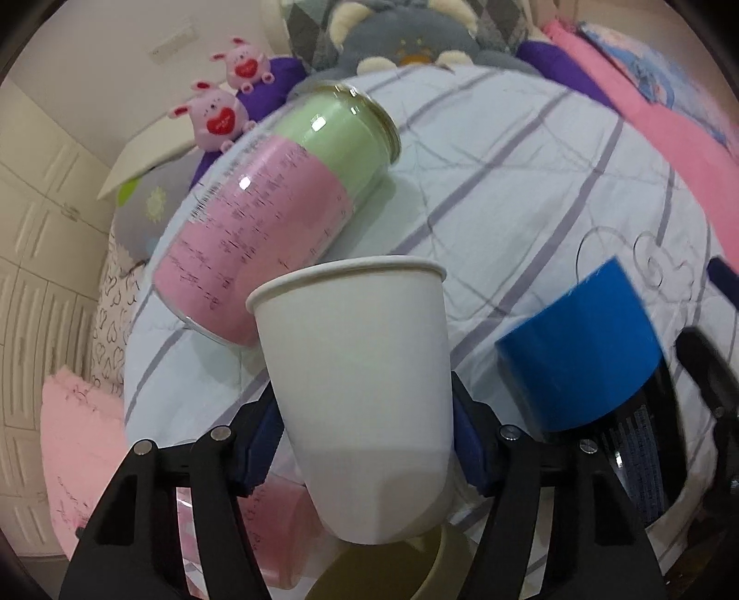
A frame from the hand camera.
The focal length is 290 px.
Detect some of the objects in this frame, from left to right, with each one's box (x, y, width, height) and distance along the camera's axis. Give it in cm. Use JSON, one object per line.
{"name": "gray pillow", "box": [112, 151, 91, 123], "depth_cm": 69.1}
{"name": "pink plastic bottle", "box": [153, 135, 200, 211], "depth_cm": 10.5}
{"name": "pink pig figurine", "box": [168, 80, 88, 72], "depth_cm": 37.2}

